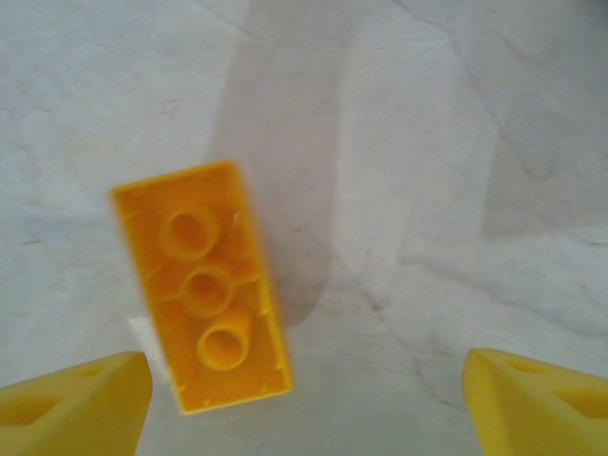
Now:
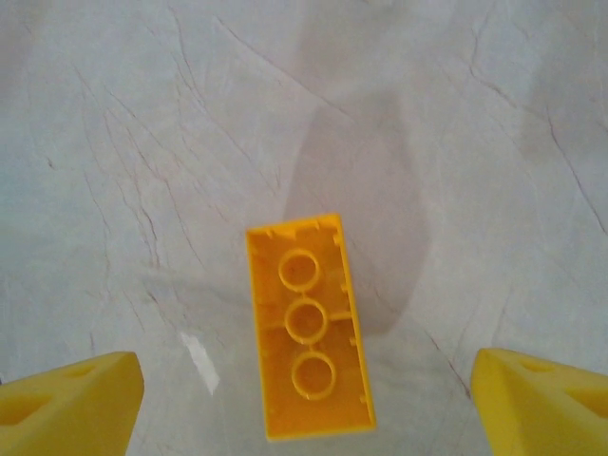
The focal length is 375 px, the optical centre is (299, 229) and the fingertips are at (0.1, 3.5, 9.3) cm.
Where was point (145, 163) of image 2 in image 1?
[24, 94]
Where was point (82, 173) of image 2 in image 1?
out of view
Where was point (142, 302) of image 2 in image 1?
[23, 244]
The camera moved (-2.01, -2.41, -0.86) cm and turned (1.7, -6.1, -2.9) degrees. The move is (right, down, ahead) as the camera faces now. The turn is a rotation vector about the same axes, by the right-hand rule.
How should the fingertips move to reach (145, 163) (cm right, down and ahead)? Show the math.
Same point in image 1: (24, 94)
Lens distortion: small
Without the rotation = (24, 94) rotated by (-1.7, 6.1, 2.9) degrees = (90, 103)
Shift in y = 103 - 163 = -60 px
Pixels from centre = 103 - 229 = -126 px
Depth = (focal length * move down - pixels from centre * move ahead) / shift = (375 * (-2.41) - (-126) * (-0.86)) / (-60) = (-903.75 - 108.36) / (-60) = -1012.11 / (-60) = 16.9 cm
Right of the camera = (x - centre x) * depth / focal length = (145 - 299) * 16.9 / 375 = -6.9 cm
Down from the camera = (y - centre y) * depth / focal length = (163 - 229) * 16.9 / 375 = -3.0 cm
Offset = (right, down, depth) - fingertips = (-6.9, -3.0, 16.9) - (0.1, 3.5, 9.3) = (-7.0, -6.5, 7.6) cm
Between the fingers? no
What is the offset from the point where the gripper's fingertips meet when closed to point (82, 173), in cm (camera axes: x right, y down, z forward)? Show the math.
Same point in image 1: out of view, so can't triangulate
Depth: about 16.8 cm
Right of the camera: about -9.9 cm
Down from the camera: about -2.5 cm
Offset = (right, down, depth) - fingertips = (-9.9, -2.5, 16.8) - (0.1, 3.5, 9.3) = (-10.0, -6.0, 7.5) cm
Between the fingers? no
